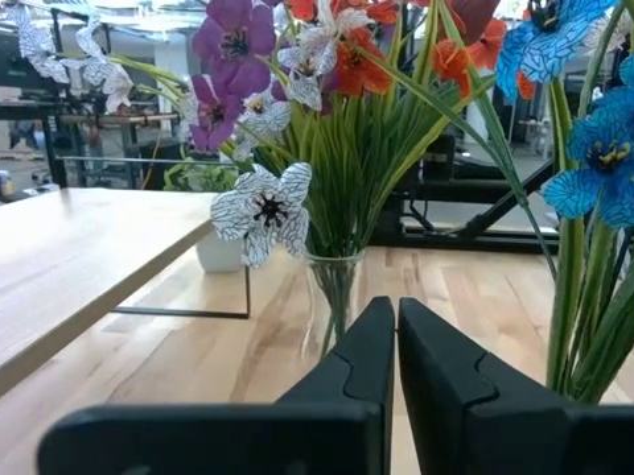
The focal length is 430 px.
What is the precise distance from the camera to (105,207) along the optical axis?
41.4 cm

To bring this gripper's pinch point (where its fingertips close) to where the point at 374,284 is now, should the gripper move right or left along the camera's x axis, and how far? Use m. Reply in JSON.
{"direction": "right", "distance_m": 0.063}

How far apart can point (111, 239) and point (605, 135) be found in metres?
0.316

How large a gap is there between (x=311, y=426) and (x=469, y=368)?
0.040m

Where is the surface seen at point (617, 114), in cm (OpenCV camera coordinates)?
(9.4, -3.9, 12.4)

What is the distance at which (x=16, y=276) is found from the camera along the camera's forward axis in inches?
10.28

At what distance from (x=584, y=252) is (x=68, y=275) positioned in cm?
27.0

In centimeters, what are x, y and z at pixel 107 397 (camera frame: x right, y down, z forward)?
(-17.8, 13.8, 38.1)

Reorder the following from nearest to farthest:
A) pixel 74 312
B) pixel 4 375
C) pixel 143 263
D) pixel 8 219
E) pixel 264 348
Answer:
pixel 4 375 < pixel 74 312 < pixel 143 263 < pixel 8 219 < pixel 264 348

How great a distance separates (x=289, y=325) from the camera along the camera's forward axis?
0.499 meters

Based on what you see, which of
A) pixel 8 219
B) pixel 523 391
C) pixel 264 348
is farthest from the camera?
pixel 264 348

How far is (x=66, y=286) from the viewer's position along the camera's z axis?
249mm

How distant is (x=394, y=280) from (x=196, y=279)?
0.935 ft

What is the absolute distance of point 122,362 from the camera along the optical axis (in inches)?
17.03

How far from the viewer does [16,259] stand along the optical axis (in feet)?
0.939

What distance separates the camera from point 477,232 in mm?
774

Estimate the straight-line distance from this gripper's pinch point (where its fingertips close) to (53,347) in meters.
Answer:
0.170

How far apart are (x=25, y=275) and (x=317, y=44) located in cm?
21.2

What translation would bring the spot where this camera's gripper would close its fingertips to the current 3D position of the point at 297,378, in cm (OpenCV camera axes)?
(-3.8, 11.3, 29.8)

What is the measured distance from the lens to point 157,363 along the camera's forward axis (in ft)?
1.409

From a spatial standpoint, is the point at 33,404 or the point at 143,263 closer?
the point at 143,263

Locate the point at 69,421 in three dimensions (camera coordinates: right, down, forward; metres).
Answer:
(-0.021, 0.015, 0.037)

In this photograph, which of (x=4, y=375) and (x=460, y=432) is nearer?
(x=460, y=432)

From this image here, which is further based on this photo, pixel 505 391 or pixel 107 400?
pixel 107 400

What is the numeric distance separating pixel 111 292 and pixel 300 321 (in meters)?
0.287

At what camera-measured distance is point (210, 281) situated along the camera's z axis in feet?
2.028

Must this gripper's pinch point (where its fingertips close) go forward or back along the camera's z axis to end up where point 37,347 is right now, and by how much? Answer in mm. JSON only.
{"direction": "forward", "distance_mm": 87}
